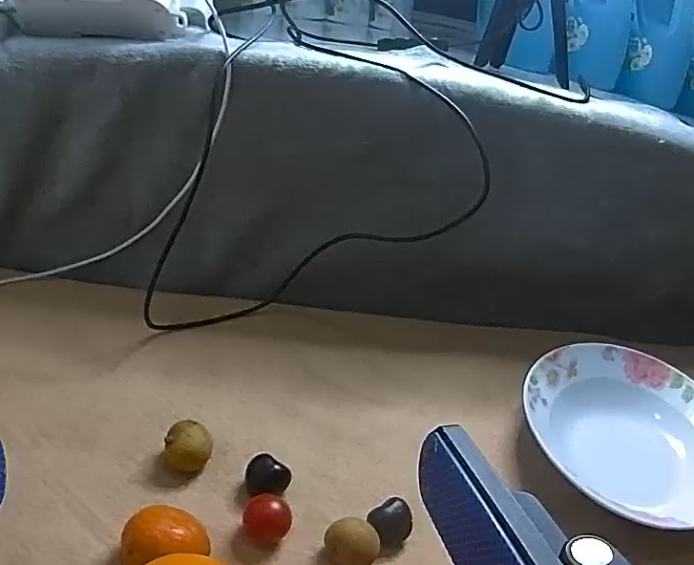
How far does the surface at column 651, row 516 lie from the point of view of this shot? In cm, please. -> Approx. 29.2cm.
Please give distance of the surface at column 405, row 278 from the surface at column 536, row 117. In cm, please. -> Approx. 16.0cm.
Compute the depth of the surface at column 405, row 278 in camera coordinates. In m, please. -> Approx. 0.460m.
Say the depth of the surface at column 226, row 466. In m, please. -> Approx. 0.310m.
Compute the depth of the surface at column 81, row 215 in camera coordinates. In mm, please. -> Approx. 414mm.
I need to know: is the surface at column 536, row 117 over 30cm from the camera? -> Yes.
